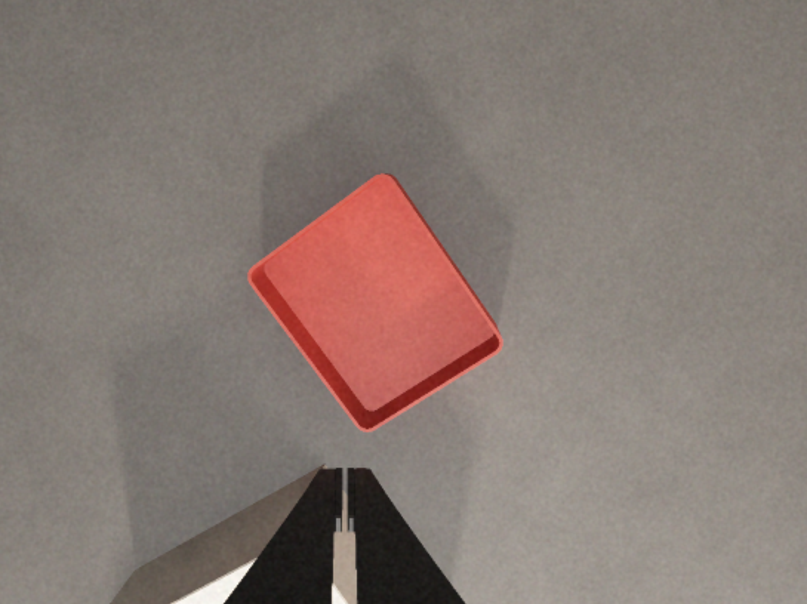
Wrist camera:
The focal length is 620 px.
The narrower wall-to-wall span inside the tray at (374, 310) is 87 mm.
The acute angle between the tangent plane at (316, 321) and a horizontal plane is 0 degrees.
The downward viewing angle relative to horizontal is 78 degrees.
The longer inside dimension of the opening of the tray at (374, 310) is 104 mm.
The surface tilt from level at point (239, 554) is 90 degrees.
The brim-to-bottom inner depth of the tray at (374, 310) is 26 mm.
